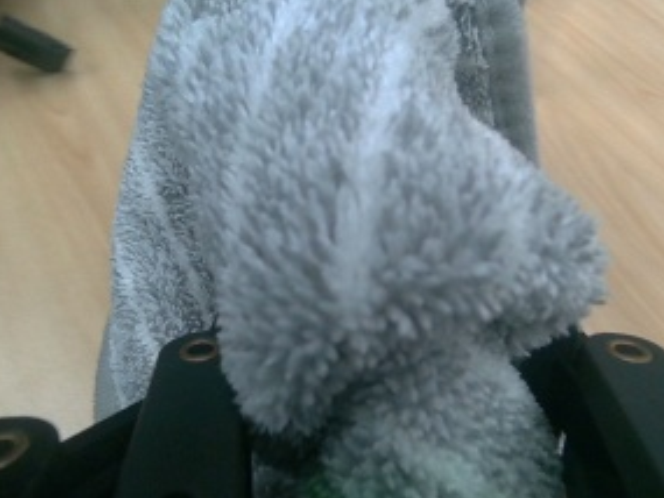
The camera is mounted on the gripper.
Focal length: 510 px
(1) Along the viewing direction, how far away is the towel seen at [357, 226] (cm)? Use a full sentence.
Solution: The estimated depth of the towel seen at [357, 226] from the camera is 6.6 cm.
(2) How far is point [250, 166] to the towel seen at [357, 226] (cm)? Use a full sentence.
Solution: Measured in 3D, the distance from point [250, 166] to the towel seen at [357, 226] is 2.0 cm.
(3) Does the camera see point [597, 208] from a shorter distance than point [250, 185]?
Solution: no
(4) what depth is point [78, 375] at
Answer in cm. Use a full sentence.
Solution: Point [78, 375] has a depth from the camera of 23.5 cm.
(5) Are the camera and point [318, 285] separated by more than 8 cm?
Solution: no
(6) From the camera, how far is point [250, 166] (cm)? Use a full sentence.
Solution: From the look of it, point [250, 166] is 7.5 cm from the camera.
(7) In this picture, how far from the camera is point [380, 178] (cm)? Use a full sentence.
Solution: Point [380, 178] appears at a camera distance of 6.7 cm.
